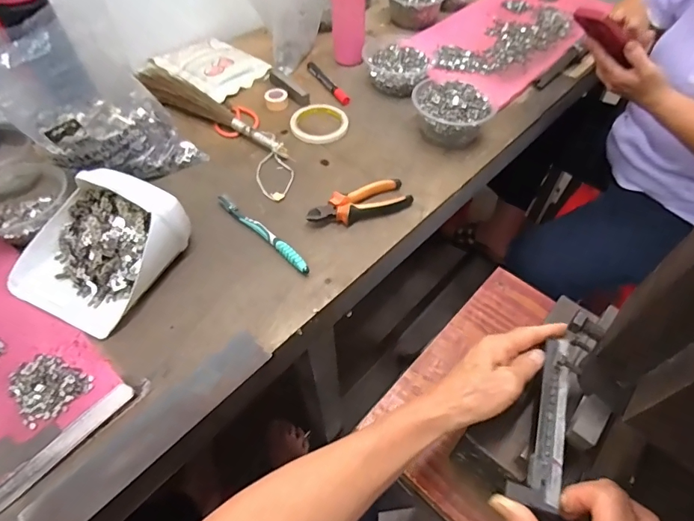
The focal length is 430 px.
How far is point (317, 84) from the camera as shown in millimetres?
800

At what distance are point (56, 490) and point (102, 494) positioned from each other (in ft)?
0.149

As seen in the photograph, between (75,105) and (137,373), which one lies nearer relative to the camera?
(137,373)

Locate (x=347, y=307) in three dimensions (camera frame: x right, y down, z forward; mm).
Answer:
(2, 63, 578)

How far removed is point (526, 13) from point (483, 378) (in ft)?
3.085

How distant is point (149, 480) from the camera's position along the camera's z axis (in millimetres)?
434

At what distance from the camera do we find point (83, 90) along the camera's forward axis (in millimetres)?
612

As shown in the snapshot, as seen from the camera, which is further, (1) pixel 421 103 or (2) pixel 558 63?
(2) pixel 558 63

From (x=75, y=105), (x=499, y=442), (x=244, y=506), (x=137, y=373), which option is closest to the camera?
(x=244, y=506)

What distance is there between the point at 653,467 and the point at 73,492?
1.674ft

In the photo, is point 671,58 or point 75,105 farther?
point 671,58

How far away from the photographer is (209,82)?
2.600 feet

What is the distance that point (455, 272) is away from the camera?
3.921 feet

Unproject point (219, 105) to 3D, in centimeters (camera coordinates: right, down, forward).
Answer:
(-21.0, -25.7, 72.6)

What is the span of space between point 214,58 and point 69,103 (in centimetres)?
28.5

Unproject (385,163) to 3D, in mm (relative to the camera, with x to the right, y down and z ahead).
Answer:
(63, -156, 682)

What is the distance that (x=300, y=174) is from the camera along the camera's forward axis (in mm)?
666

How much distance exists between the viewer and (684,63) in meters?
0.696

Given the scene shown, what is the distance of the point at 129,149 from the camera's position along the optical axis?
610 millimetres

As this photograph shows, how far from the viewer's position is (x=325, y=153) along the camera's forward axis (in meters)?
0.695

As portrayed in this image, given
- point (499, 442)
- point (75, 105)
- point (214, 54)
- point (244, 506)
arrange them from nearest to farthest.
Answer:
point (244, 506) < point (499, 442) < point (75, 105) < point (214, 54)

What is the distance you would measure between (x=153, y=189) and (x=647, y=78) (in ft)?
2.408

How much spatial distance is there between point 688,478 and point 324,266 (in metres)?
0.416
